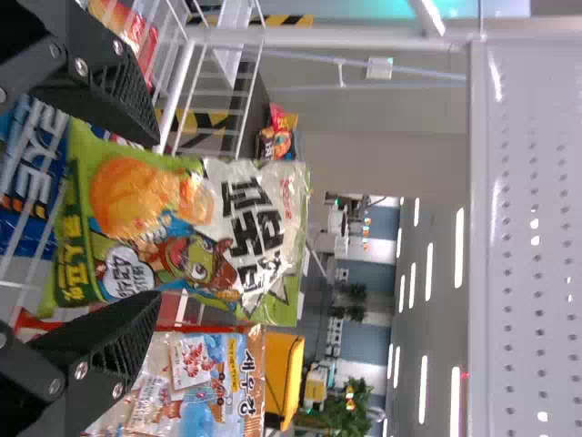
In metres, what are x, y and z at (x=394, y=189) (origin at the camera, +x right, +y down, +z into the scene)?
(0.576, -0.155, 2.087)

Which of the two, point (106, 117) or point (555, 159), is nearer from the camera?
point (106, 117)

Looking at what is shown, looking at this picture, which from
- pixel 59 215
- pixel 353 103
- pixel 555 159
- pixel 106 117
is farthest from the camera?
pixel 353 103

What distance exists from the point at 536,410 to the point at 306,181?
27.8cm

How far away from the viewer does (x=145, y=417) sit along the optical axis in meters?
0.26

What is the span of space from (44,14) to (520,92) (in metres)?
0.41

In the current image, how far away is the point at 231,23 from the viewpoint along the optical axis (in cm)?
166.3

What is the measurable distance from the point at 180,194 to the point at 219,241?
0.05 m

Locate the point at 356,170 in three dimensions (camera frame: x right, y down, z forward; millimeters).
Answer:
(335, -252, 1978)

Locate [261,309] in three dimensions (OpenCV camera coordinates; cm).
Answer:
(-3.1, 8.5, 32.6)

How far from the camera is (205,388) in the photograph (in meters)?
0.29

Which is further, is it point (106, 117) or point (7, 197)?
point (7, 197)

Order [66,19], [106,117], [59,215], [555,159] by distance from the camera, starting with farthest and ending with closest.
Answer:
[555,159] > [59,215] > [106,117] > [66,19]

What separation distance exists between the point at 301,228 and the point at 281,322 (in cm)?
9.2

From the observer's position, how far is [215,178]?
1.069 ft

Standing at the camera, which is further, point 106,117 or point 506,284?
point 506,284

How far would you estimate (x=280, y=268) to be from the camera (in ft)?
1.10

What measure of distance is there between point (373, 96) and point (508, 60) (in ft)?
4.32

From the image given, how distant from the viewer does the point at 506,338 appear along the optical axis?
0.30m

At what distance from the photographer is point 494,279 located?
316 mm

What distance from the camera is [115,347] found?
0.12 metres

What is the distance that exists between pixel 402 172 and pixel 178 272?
176.0 centimetres

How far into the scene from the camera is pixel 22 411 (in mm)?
90
